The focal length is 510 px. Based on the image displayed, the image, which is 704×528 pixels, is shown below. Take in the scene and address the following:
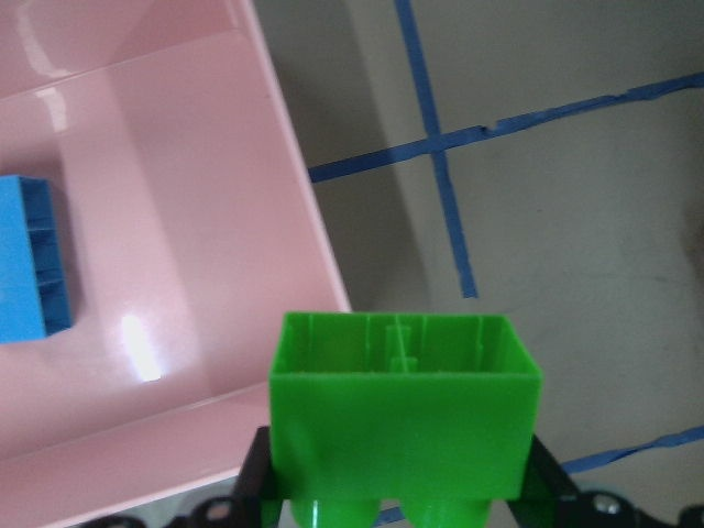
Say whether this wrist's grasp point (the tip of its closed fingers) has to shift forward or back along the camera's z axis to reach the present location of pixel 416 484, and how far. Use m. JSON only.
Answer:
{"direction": "back", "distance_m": 0.034}

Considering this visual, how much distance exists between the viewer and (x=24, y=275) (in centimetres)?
29.3

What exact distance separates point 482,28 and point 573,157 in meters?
0.102

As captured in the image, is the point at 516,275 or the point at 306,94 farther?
the point at 516,275

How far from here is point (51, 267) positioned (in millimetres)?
312

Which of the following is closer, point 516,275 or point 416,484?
point 416,484

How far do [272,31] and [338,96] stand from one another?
0.056m

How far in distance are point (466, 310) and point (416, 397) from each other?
0.229 metres

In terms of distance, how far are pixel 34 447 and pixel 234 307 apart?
162mm

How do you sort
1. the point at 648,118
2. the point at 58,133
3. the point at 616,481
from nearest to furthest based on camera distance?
the point at 58,133 < the point at 648,118 < the point at 616,481

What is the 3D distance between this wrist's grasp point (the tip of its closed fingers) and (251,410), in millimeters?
170

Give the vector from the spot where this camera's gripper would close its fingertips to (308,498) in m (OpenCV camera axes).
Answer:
(-0.023, 0.001, -0.032)

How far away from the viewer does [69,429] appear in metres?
0.334

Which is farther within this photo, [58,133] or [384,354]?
[58,133]

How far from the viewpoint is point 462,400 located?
0.120 m

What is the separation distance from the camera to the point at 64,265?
321 millimetres

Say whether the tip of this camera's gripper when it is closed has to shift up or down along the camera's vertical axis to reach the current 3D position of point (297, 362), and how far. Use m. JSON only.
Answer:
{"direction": "up", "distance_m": 0.031}

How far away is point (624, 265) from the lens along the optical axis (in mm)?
343

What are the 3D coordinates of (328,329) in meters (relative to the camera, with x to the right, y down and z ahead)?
(-0.007, 0.018, 0.141)

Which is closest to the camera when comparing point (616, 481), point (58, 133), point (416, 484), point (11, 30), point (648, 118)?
point (416, 484)

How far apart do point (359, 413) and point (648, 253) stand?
301 millimetres

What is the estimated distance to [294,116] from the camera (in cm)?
32.0

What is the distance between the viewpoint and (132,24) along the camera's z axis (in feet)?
0.906

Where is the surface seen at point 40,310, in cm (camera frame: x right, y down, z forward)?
(-18.2, 2.6, 29.5)

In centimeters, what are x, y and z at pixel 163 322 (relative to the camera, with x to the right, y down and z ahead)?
(-12.2, 3.7, 32.9)

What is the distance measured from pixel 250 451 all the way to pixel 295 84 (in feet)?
0.800

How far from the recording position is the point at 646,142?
0.334 meters
